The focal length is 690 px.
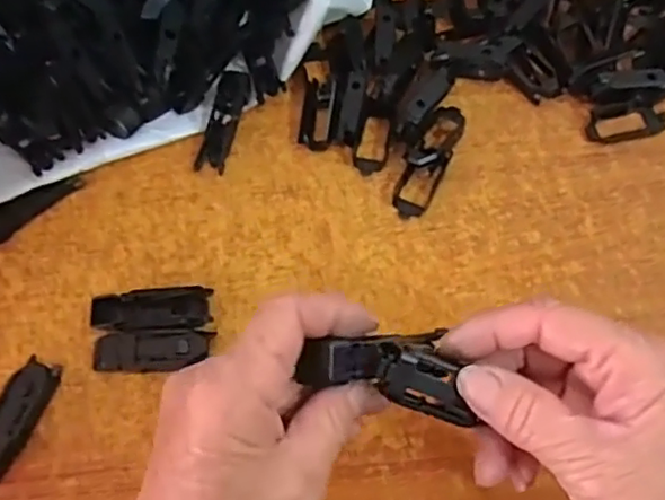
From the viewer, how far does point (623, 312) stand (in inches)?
15.51

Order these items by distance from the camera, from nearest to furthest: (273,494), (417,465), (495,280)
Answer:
1. (273,494)
2. (417,465)
3. (495,280)

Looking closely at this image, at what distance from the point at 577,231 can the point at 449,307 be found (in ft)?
0.304

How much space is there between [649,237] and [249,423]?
0.958 feet

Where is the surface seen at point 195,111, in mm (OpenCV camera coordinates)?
(-88, -90, 443)

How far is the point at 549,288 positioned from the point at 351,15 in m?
0.217

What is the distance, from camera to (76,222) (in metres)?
0.420

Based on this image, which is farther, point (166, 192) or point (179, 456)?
point (166, 192)

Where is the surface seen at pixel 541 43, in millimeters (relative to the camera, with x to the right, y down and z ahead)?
(139, -137, 456)

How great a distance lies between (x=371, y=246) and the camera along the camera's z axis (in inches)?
16.18

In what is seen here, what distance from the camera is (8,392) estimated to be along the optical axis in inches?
14.57

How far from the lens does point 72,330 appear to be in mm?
395

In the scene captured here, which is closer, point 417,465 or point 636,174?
point 417,465

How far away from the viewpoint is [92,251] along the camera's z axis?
1.352ft

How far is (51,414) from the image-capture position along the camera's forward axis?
37.8 cm

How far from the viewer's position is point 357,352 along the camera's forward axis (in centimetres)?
26.8

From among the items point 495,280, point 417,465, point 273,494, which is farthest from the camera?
point 495,280

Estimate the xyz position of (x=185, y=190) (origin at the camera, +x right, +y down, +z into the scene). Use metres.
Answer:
(-0.092, -0.037, 0.428)

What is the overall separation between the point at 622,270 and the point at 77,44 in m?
0.359

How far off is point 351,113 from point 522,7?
0.143 metres

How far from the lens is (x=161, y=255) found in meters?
0.412

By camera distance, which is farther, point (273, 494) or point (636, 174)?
point (636, 174)

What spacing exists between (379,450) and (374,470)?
0.010m
